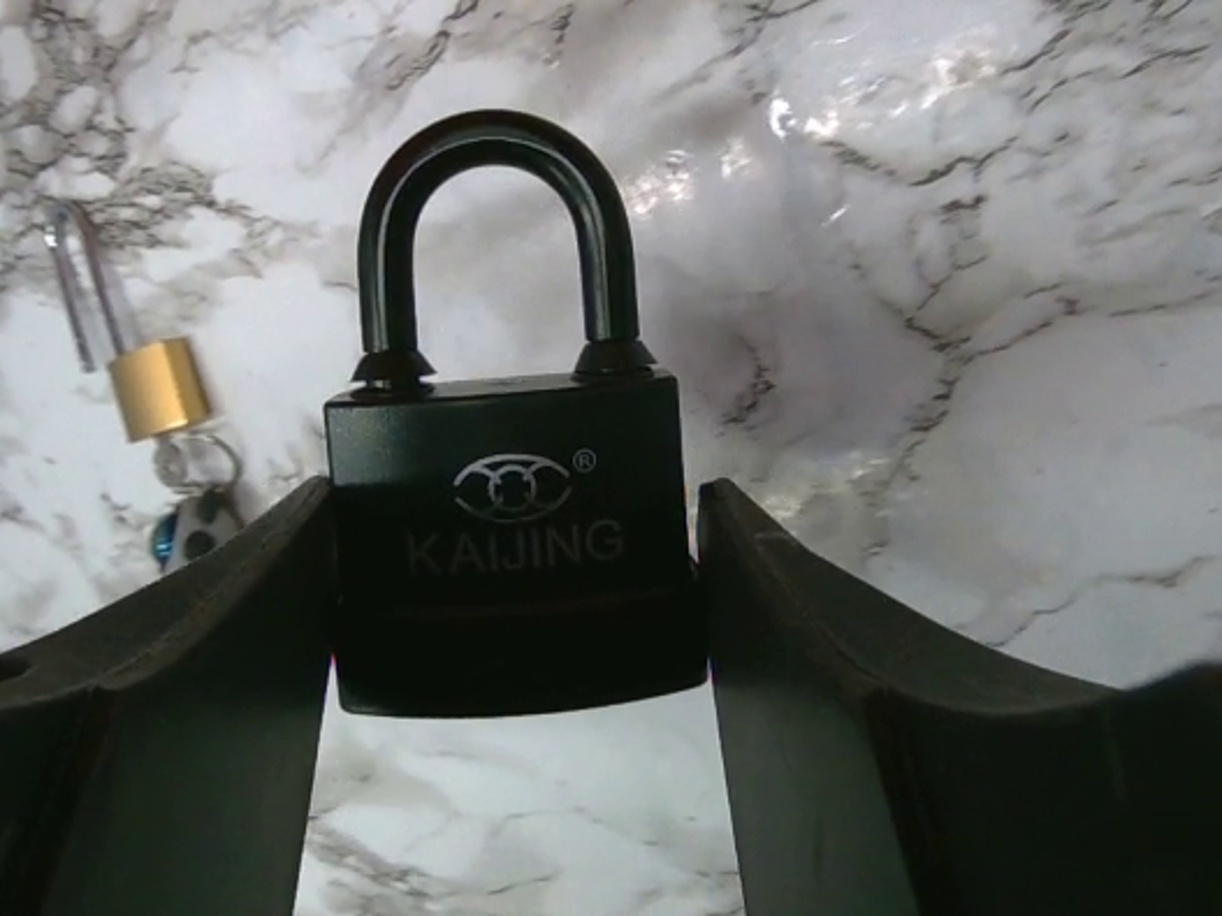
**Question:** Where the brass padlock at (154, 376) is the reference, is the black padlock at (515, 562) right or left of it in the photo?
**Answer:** right

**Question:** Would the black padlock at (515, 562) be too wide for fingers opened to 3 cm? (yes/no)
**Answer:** yes

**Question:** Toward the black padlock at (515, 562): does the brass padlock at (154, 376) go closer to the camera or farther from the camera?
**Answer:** closer

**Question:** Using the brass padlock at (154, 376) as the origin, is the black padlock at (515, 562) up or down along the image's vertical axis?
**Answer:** down

